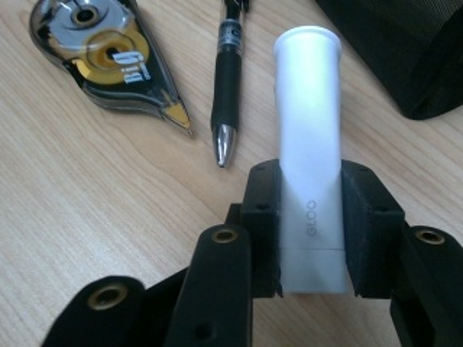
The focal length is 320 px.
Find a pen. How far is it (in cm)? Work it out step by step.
Position in the image: (229, 80)
Endpoints: (215, 82), (239, 84)
Size in the image = √((239 − 215)² + (84 − 82)²) = 24 px
Physical size ≈ 1.0 cm
Depth = focal length × physical size / size in the image = 320 × 1.0 / 24 = 13.3 cm
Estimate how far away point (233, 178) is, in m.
0.128
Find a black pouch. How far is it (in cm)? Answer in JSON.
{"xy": [442, 49], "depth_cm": 10.5}
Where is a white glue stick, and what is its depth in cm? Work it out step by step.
Position in the image: (307, 136)
Endpoints: (305, 26), (314, 292)
Size in the image = √((314 − 305)² + (292 − 26)²) = 266 px
Physical size ≈ 8.5 cm
Depth = focal length × physical size / size in the image = 320 × 8.5 / 266 = 10.2 cm
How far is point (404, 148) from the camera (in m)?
0.133
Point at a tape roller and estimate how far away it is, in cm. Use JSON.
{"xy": [109, 58], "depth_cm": 13.5}
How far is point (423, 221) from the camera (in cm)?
12.0
